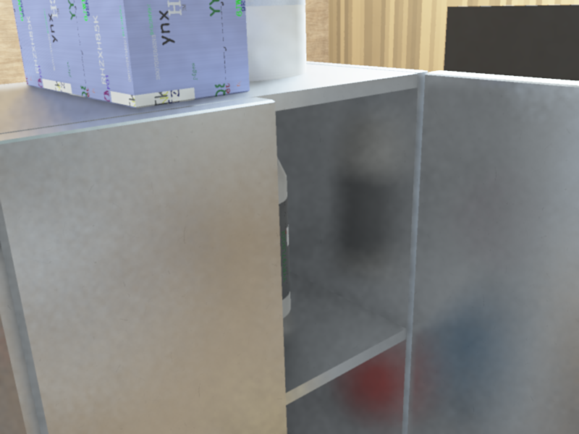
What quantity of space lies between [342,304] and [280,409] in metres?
0.14

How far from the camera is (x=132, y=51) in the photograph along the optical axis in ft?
0.81

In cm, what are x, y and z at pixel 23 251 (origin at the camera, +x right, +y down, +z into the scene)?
(-9.5, 1.2, 21.1)

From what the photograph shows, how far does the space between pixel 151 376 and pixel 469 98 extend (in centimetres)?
22.4

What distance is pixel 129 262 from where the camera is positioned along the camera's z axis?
23.9 centimetres

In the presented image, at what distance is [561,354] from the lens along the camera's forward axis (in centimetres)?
32.4

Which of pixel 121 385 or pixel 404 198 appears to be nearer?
pixel 121 385

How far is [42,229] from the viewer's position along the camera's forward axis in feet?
0.70

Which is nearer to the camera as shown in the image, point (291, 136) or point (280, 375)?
point (280, 375)

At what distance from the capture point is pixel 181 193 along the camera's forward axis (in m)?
0.25

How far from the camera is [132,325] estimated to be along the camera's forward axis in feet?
0.81

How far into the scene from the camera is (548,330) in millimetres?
327

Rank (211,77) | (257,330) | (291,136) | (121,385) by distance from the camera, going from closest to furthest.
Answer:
(121,385) < (211,77) < (257,330) < (291,136)

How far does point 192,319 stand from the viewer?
0.875 feet

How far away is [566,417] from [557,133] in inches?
6.33

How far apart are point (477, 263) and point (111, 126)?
23.2cm

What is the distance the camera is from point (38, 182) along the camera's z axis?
8.19 inches

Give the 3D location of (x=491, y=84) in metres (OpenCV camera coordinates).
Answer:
(0.109, -0.071, 0.317)

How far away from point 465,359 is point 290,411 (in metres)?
0.23

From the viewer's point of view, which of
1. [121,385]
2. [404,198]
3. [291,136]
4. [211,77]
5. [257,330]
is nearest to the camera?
[121,385]

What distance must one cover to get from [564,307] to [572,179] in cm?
7.1

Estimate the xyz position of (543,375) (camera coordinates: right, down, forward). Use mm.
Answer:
(145, 91, 336)
